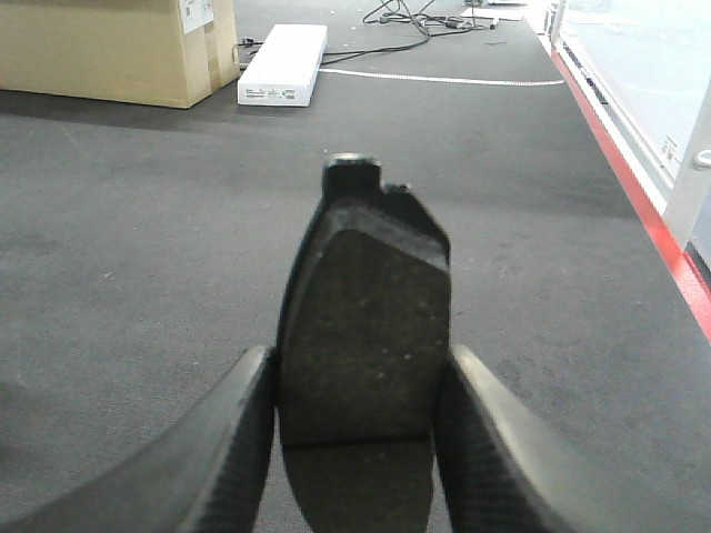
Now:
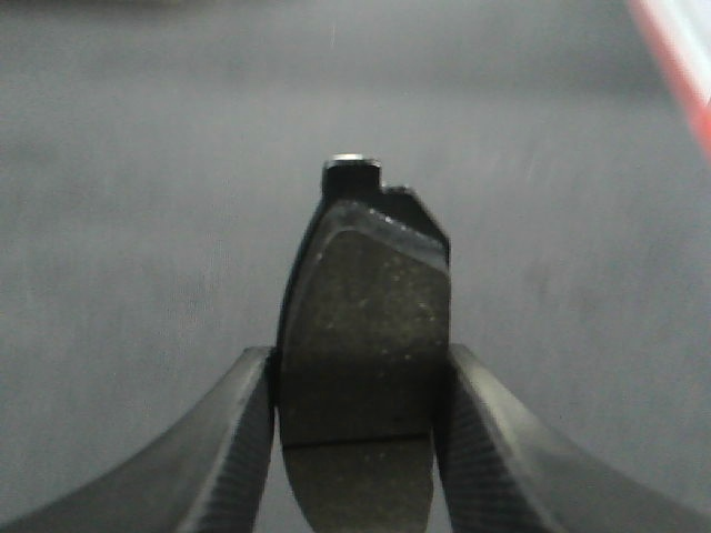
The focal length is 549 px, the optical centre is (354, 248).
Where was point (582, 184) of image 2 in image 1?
[551, 284]
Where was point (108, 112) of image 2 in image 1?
[111, 210]
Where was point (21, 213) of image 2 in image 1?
[18, 299]
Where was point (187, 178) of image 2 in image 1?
[180, 270]
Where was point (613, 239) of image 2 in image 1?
[581, 334]
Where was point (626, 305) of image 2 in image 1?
[594, 396]
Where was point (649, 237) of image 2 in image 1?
[614, 333]
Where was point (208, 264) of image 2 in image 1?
[194, 350]
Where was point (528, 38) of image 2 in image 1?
[499, 156]
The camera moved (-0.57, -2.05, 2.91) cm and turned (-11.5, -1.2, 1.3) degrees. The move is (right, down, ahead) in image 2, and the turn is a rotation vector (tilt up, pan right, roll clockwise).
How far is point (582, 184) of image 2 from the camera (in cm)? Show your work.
In image 1: (551, 284)
Lens distortion: small
Without the rotation = (551, 284) rotated by (11.5, 1.2, -1.3) degrees = (565, 168)
Shift in x = 565 − 582 = -17 px
Pixels from centre = 565 − 354 = 211 px
Depth = (focal length × move right − pixels from centre × move ahead) / shift = (549 × (-0.57) − 211 × 2.91) / (-17) = (-312.93 − 614.01) / (-17) = -926.94 / (-17) = 54.5 cm
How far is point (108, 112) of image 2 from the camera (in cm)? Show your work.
In image 1: (111, 210)
Lens distortion: small
Without the rotation = (111, 210) rotated by (11.5, 1.2, -1.3) degrees = (115, 103)
Shift in y = 103 − 112 = -9 px, too small to triangulate
Depth ≈ 65.3 cm
